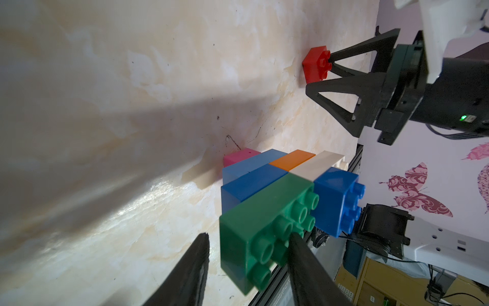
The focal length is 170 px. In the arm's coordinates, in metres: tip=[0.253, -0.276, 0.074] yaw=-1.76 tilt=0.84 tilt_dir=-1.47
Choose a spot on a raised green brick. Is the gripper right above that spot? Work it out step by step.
Raised green brick: at (264, 228)
Spot straight below the gripper: (246, 243)
Offset right in the picture ≈ -0.004 m
Offset up in the picture ≈ 0.021 m
Picture right, in the arm's axes = (cos(yaw), sin(yaw)) = (cos(-1.76), sin(-1.76)) = (-0.188, -0.982)
Picture up, in the arm's axes = (-sin(yaw), cos(yaw)) = (0.982, -0.188)
Move = offset right * picture right + offset up * picture up = -0.004 * (-0.188, -0.982) + 0.021 * (0.982, -0.188) = (0.021, 0.000) m
Target = tip + move = (0.253, -0.276) + (0.021, 0.000) = (0.274, -0.276) m
Distance to move = sqrt(0.021^2 + 0.000^2) = 0.021 m
Lined up (within 0.02 m)? 0.021 >= 0.02, so no
